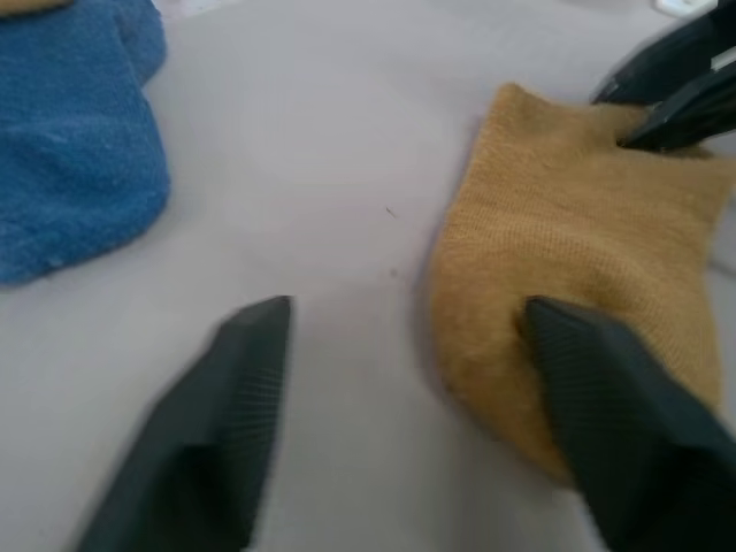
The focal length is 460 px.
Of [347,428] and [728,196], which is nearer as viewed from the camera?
[347,428]

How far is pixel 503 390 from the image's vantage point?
9.5 cm

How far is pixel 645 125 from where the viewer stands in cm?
17.1

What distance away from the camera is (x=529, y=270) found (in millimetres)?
114

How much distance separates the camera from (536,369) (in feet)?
0.313

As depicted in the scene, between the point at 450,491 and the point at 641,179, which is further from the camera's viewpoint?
the point at 641,179

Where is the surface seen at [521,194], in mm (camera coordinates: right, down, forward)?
(49, -27, 143)

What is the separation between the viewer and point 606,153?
0.170 m

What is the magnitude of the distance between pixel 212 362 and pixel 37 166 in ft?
0.261

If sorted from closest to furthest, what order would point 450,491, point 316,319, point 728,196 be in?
point 450,491
point 316,319
point 728,196

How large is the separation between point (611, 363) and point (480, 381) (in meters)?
0.032

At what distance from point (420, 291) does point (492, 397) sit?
0.102 ft

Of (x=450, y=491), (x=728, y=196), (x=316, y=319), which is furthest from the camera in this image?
(x=728, y=196)

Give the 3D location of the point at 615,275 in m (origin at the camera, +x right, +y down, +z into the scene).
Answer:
(0.061, -0.001, 0.111)

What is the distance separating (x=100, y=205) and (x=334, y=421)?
80 millimetres

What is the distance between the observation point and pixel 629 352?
0.072m

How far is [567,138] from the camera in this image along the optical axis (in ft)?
0.549

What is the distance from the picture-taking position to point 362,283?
0.115 m

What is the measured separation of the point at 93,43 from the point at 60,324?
0.334 feet

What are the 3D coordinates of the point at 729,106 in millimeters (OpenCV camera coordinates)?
(129, -62, 159)

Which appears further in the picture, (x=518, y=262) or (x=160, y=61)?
(x=160, y=61)

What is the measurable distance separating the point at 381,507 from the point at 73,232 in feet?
0.306

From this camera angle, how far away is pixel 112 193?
0.380 feet
